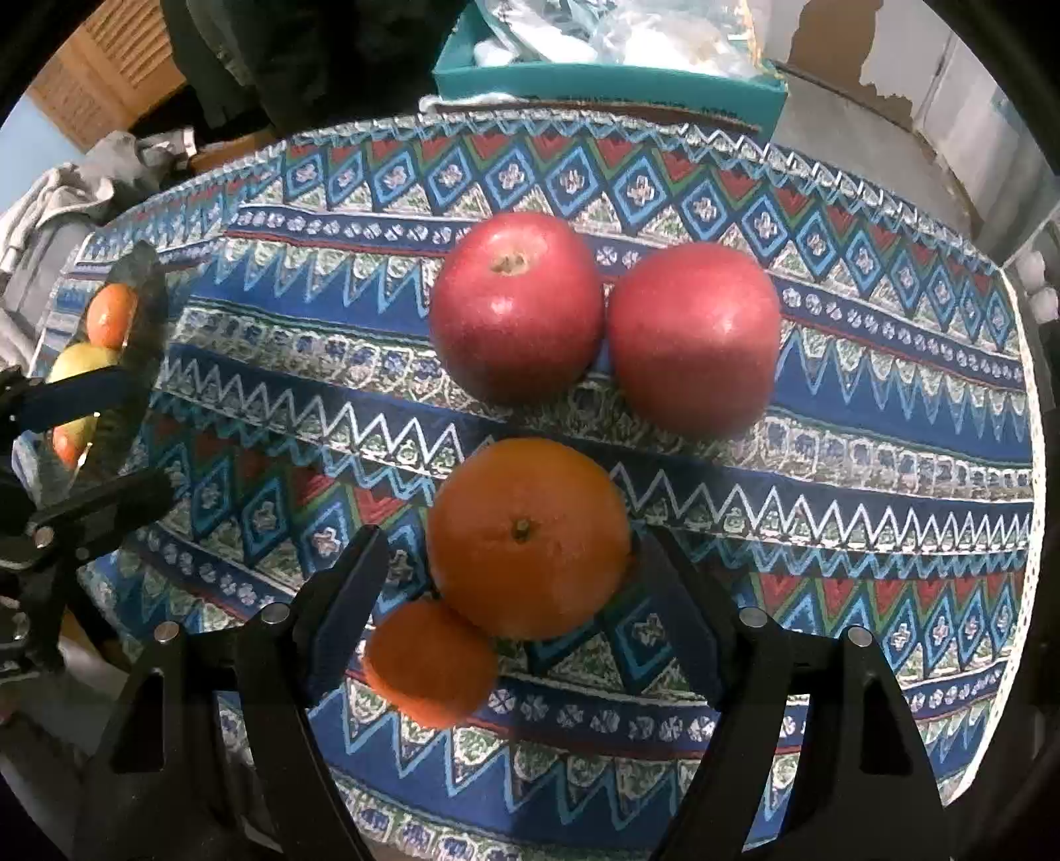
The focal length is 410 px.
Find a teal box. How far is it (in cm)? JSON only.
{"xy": [587, 82], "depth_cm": 27.0}
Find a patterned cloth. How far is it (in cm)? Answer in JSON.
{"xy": [837, 527], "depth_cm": 13.8}
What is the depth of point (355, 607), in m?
0.087
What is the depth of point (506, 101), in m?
0.298
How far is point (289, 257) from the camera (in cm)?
20.0
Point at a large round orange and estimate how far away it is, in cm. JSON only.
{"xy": [528, 527], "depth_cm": 10.8}
